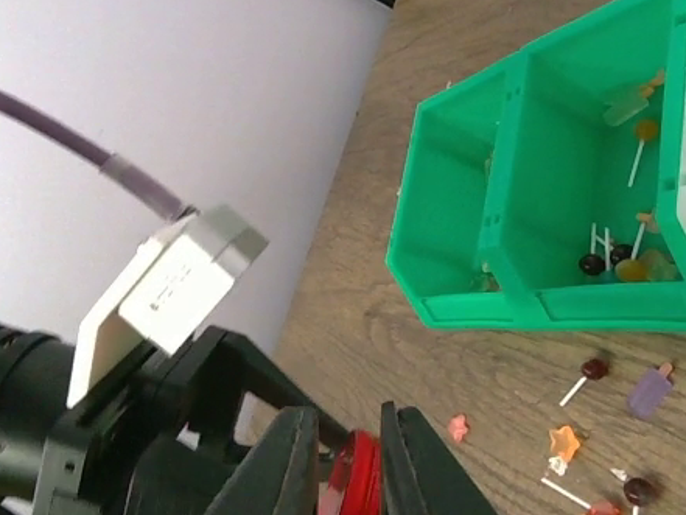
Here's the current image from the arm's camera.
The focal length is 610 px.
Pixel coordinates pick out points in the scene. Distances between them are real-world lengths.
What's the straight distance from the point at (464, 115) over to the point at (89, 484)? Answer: About 15.6 inches
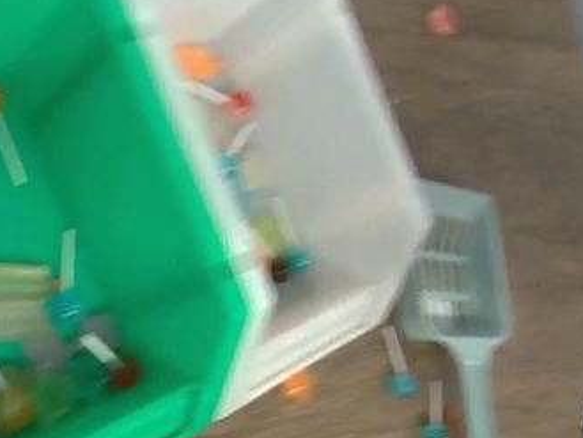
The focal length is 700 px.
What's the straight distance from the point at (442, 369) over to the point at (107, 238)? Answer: About 9.8 inches
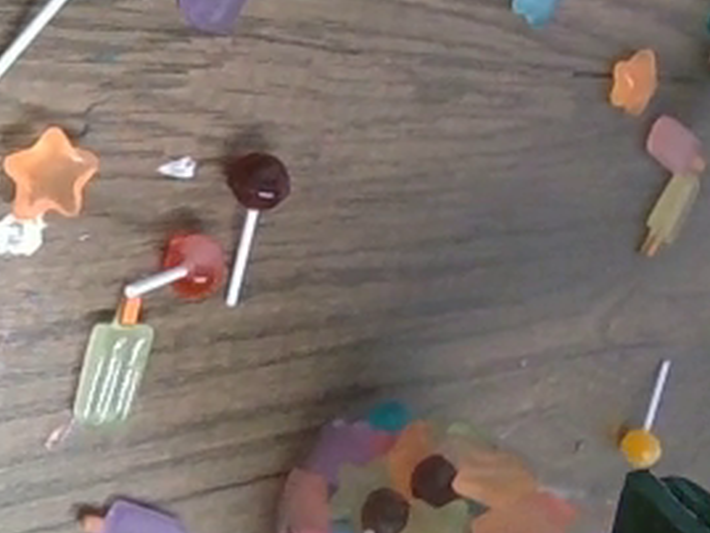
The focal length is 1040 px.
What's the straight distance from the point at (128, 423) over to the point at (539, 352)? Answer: About 6.7 inches
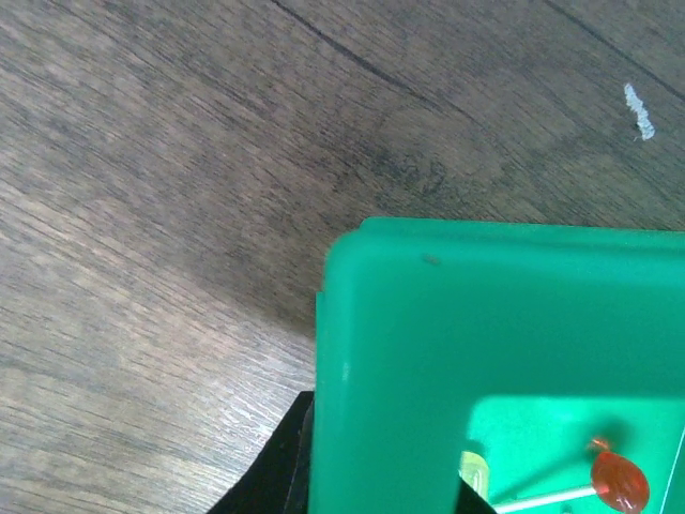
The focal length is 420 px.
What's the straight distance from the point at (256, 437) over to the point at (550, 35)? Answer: About 5.0 inches
